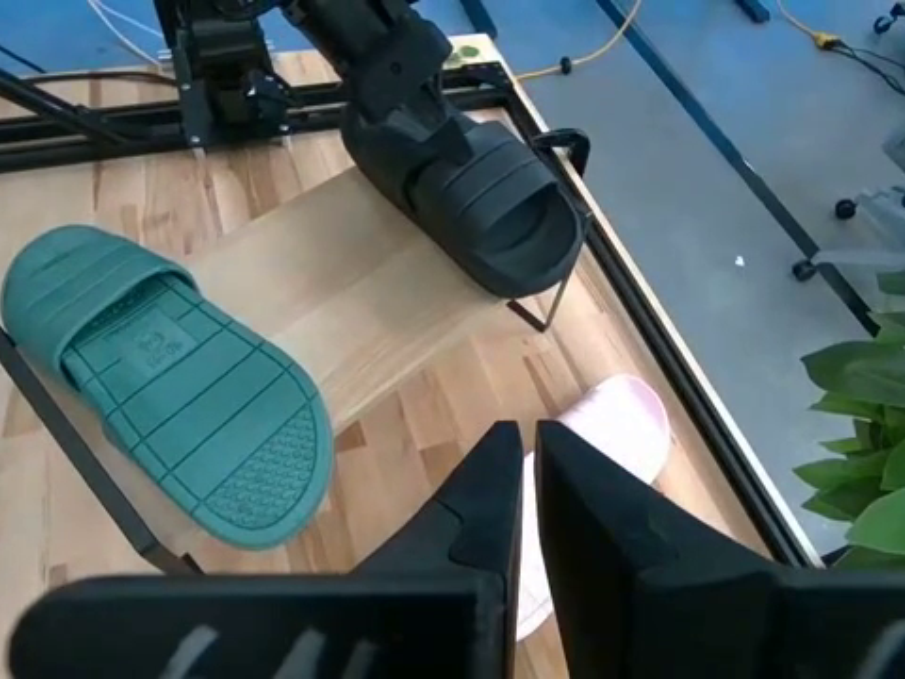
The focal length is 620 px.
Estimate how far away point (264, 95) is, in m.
0.747
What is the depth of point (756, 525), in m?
0.567
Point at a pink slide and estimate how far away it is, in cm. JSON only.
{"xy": [617, 417], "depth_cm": 55.6}
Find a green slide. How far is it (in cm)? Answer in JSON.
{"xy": [206, 402], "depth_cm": 35.4}
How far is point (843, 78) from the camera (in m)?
2.810
